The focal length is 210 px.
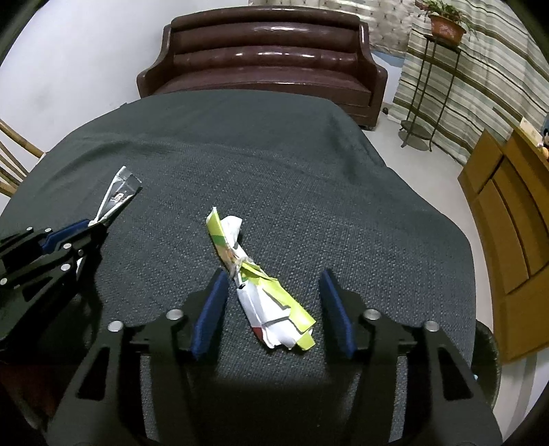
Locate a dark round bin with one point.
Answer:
(486, 359)

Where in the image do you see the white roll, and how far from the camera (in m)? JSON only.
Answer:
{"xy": [118, 195], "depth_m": 0.156}

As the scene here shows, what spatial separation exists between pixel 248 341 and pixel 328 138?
0.267m

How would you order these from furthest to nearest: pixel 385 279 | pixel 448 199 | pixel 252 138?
pixel 448 199, pixel 252 138, pixel 385 279

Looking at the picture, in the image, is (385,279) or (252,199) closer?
(385,279)

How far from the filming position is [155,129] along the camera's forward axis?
0.918ft

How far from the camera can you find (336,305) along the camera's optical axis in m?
0.086

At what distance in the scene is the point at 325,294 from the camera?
0.104m

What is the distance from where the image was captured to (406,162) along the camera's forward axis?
1196 mm

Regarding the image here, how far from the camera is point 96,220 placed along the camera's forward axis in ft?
0.446

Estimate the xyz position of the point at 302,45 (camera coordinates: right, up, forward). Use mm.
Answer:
(238, 1527, 1350)

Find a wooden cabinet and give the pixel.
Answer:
(508, 240)

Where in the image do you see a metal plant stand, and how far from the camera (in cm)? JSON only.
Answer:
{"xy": [432, 85], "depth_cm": 107.3}

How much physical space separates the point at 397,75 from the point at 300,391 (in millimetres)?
2235

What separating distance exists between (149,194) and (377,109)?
162.0 centimetres

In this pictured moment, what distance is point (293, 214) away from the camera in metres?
0.154

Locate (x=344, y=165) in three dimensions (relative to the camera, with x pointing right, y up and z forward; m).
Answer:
(0.084, 0.069, 0.241)

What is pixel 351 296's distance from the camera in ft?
0.293

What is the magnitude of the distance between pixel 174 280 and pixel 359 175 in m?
0.217

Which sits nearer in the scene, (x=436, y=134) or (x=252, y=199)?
(x=252, y=199)

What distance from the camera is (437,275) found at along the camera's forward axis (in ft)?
0.393
